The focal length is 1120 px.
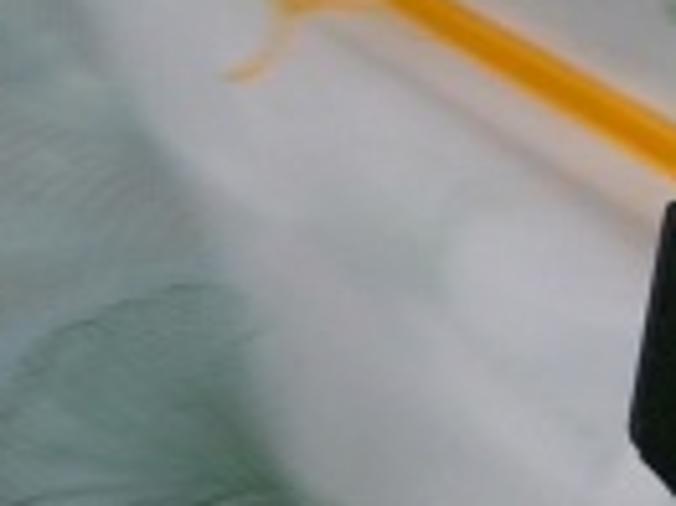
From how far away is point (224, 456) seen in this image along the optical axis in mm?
136

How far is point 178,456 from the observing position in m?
0.131

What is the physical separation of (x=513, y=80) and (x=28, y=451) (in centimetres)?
13.7

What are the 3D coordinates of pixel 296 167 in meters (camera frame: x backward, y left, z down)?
(-0.187, 0.008, -0.014)

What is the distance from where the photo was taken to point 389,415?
0.161m

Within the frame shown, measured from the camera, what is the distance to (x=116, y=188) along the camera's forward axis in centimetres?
16.1

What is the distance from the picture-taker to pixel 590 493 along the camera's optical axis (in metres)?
0.172

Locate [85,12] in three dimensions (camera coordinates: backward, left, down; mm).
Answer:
(-183, 42, -40)

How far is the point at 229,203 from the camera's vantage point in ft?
0.563

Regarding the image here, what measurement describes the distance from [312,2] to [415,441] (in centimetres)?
9.4

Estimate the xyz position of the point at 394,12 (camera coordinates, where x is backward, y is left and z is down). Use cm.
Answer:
(-22.5, -1.0, -4.7)

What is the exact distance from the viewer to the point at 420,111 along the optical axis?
21.2 cm

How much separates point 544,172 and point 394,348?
0.194 feet

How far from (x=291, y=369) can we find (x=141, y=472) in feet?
0.110

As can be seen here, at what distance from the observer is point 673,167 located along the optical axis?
0.225 m

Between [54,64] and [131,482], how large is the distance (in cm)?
7.6

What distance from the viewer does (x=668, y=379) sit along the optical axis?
10.5 cm

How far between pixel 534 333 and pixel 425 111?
4.7 cm
